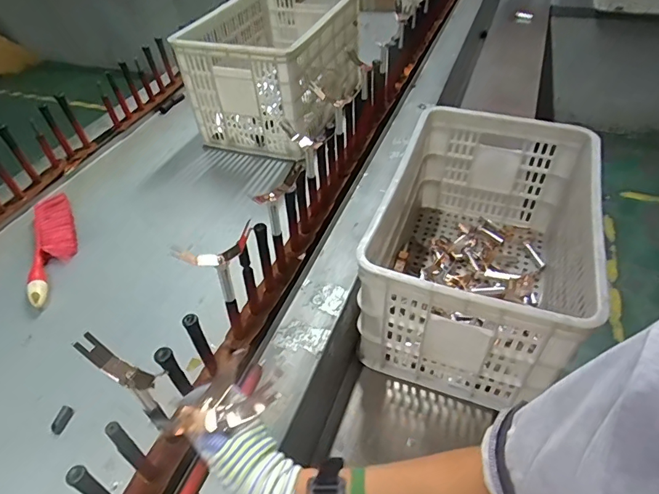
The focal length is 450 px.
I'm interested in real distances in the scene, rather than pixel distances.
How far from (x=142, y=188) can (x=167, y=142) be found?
7.77 inches

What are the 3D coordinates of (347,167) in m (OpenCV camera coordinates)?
(0.042, -0.181, 1.028)

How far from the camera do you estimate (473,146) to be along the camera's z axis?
1040 mm

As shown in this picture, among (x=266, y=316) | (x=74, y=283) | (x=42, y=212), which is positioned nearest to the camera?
(x=266, y=316)

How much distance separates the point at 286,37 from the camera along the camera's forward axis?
56.39 inches

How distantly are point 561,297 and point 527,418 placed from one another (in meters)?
0.571

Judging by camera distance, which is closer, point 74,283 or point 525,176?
point 74,283

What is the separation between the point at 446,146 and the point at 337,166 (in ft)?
0.946

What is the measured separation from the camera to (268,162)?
3.622ft

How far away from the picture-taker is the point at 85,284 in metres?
0.814

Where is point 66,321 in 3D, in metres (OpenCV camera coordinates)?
(-0.445, 0.125, 0.759)

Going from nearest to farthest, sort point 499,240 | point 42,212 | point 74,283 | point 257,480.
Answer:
point 257,480
point 74,283
point 42,212
point 499,240

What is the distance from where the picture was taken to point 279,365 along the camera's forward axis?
2.224 feet

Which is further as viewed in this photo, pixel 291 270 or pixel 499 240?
pixel 499 240

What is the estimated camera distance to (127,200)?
1.010m

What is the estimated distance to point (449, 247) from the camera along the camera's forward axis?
3.367 ft

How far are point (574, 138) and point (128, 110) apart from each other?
1.110m

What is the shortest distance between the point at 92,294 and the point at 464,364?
0.655 m

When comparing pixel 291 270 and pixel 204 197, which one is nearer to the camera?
pixel 291 270

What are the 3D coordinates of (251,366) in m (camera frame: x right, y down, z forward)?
(-0.116, 0.178, 0.669)

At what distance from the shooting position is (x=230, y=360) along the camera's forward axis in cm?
44.2

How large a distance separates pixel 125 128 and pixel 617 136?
2320 mm

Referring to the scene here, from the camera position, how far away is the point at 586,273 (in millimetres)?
681
